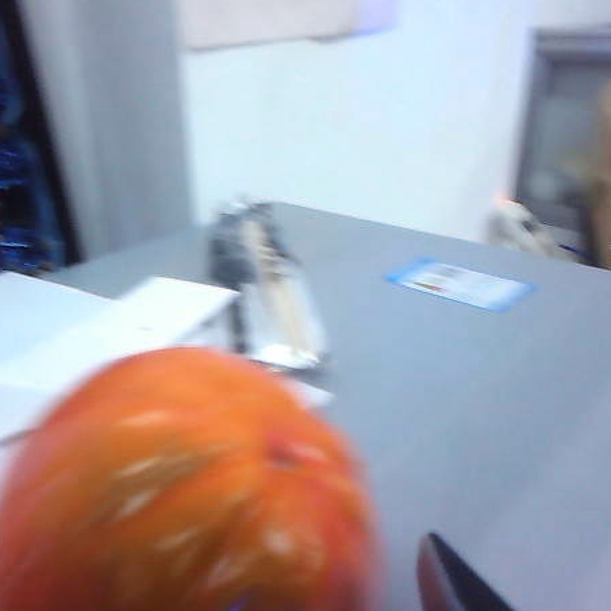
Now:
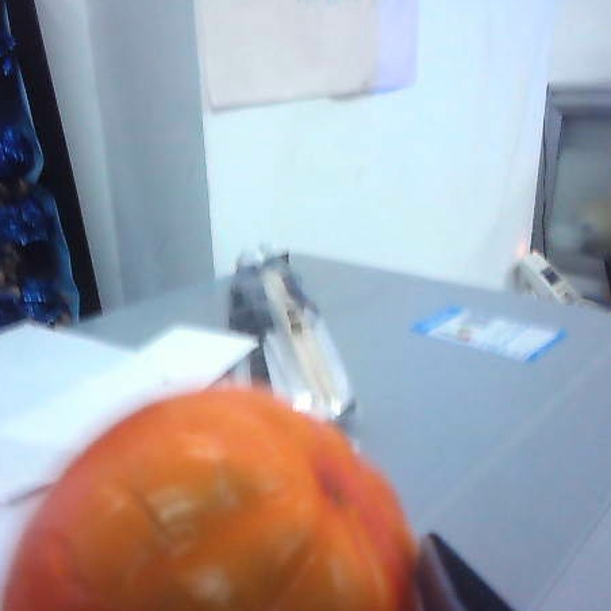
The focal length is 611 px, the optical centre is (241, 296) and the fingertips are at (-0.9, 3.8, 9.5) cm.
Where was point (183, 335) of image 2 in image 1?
[163, 285]
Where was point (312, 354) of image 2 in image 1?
[291, 304]
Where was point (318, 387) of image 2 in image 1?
[296, 336]
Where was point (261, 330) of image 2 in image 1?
[242, 279]
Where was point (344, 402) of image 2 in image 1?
[320, 350]
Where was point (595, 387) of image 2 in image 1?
[559, 337]
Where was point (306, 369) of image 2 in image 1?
[284, 318]
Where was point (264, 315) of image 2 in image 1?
[244, 265]
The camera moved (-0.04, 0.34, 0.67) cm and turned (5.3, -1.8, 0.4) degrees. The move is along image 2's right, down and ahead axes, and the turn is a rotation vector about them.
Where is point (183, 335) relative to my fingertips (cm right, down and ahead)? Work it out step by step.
In image 1: (163, 285)
Lens distortion: small
Corrected for the turn = (163, 285) rotated by (-5.3, 1.8, -0.4) degrees = (182, 342)
Parallax in y = 342 - 335 = 7 px, too small to triangulate
Depth: about 31.8 cm
Right of the camera = (x - centre x) * depth / focal length = (183 - 241) * 31.8 / 611 = -3.0 cm
Down from the camera = (y - centre y) * depth / focal length = (335 - 296) * 31.8 / 611 = 2.0 cm
From the fingertips = (right, down, depth) - fingertips = (-3.0, 2.0, 31.8) - (-0.9, 3.8, 9.5) = (-2.1, -1.8, 22.3) cm
Between the fingers? no
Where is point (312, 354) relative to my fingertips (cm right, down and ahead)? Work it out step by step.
In image 1: (291, 304)
Lens distortion: small
Corrected for the turn = (291, 304) rotated by (-5.3, 1.8, -0.4) degrees = (311, 360)
Parallax in y = 360 - 354 = 6 px, too small to triangulate
Depth: about 28.5 cm
Right of the camera = (x - centre x) * depth / focal length = (312 - 241) * 28.5 / 611 = 3.3 cm
Down from the camera = (y - centre y) * depth / focal length = (354 - 296) * 28.5 / 611 = 2.7 cm
From the fingertips = (right, down, depth) - fingertips = (3.3, 2.7, 28.5) - (-0.9, 3.8, 9.5) = (4.2, -1.1, 19.0) cm
Between the fingers? no
